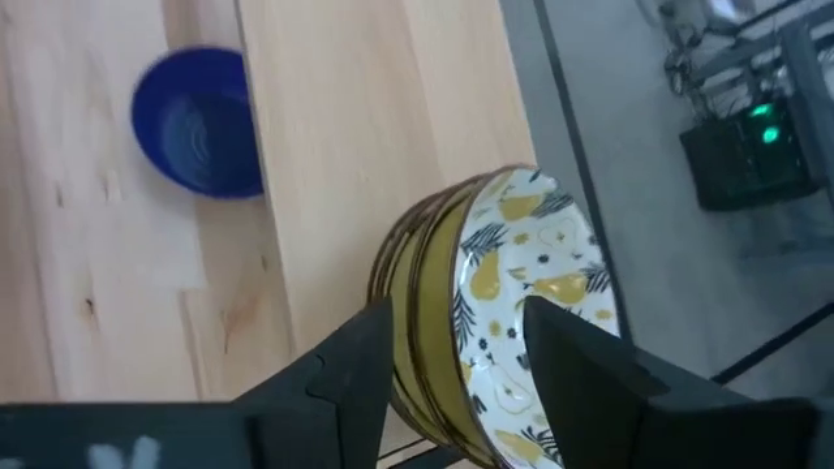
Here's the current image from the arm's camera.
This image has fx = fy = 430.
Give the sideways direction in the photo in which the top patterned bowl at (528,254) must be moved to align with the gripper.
left
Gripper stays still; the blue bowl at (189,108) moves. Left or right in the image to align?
right
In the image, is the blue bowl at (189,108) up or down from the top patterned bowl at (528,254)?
up
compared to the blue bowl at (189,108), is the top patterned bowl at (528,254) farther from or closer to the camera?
closer
